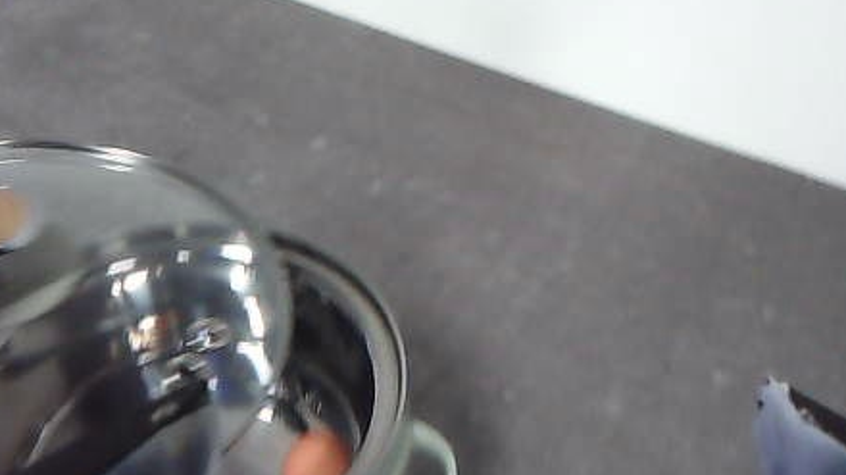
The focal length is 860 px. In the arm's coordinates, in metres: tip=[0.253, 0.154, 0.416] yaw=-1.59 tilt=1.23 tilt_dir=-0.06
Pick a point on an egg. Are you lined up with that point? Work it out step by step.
Egg: pixel (316, 472)
Going straight down, the gripper lands: below the image
Offset right in the image: about -0.054 m
Offset up in the image: about 0.180 m
Image right, in the arm's axes = (cos(yaw), sin(yaw)) = (cos(-1.59), sin(-1.59)) = (-0.019, -1.000)
Image up, in the arm's axes = (-sin(yaw), cos(yaw)) = (1.000, -0.019)
Move = offset right * image right + offset up * image up = -0.054 * (-0.019, -1.000) + 0.180 * (1.000, -0.019) = (0.181, 0.051) m
New position = tip + move = (0.253, 0.154) + (0.181, 0.051) = (0.434, 0.205) m
Length of the move = sqrt(0.181^2 + 0.051^2) = 0.188 m
Lined up (within 0.02 m)? 0.188 >= 0.02, so no
